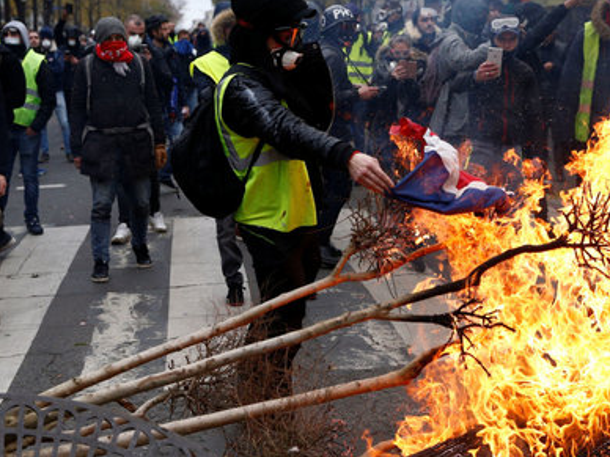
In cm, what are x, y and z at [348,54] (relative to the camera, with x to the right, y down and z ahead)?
(47, -188, 913)

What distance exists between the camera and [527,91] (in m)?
7.21

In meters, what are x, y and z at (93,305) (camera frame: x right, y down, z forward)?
(-1.67, 0.61, 6.74)

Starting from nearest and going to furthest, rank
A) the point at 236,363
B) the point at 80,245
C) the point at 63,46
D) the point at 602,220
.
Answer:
the point at 602,220
the point at 236,363
the point at 80,245
the point at 63,46

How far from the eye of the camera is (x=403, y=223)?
11.2 feet

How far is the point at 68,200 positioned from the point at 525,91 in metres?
6.59

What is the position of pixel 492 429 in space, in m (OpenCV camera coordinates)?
(0.69, 0.74, 3.16)

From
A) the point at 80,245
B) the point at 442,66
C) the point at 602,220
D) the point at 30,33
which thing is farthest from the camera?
the point at 30,33

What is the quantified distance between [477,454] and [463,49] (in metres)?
4.64

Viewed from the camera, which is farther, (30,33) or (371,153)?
(30,33)

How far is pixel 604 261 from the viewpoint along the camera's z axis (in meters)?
3.05

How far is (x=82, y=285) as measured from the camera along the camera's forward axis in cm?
735

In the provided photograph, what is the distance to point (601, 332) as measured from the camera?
3.35 meters

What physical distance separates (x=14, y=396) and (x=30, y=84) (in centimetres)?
821

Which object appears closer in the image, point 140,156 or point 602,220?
point 602,220

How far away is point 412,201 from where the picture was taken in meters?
3.22

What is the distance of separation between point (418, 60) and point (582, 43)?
241cm

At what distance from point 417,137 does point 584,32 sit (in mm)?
4066

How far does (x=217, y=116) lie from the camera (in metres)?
3.82

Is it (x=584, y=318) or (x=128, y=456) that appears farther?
(x=584, y=318)

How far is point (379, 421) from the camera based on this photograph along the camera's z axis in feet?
14.2

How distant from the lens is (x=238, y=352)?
3.06 metres

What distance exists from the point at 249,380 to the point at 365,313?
2.27 feet
